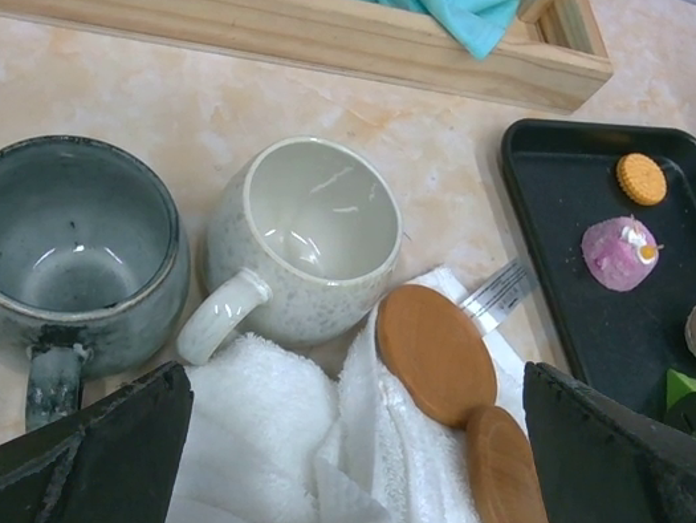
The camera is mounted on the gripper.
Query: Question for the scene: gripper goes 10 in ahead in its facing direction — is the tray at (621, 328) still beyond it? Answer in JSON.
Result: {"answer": false}
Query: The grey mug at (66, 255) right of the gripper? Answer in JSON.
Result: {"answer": false}
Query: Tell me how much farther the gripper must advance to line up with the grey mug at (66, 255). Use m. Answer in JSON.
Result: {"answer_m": 0.122}
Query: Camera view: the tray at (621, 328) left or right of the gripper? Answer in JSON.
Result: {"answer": "right"}
